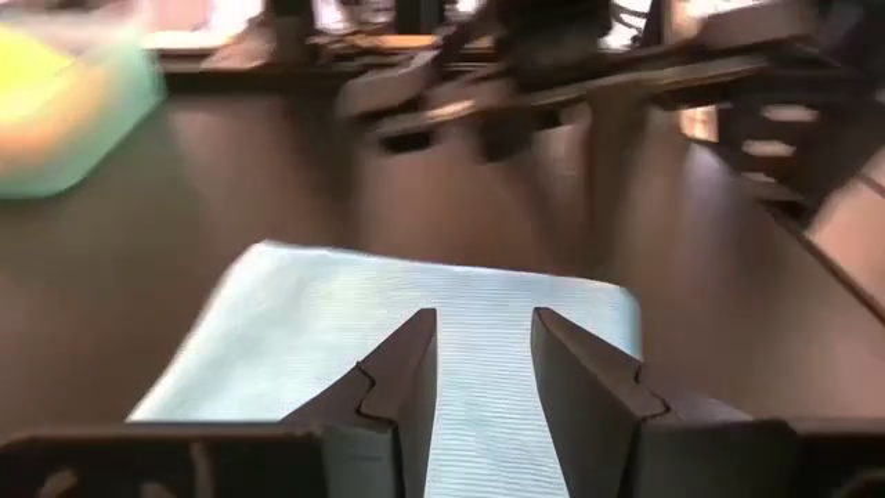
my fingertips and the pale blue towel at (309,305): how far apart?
15.0 centimeters.

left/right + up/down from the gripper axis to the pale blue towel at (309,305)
8.2 centimeters left / 5.0 centimeters down.

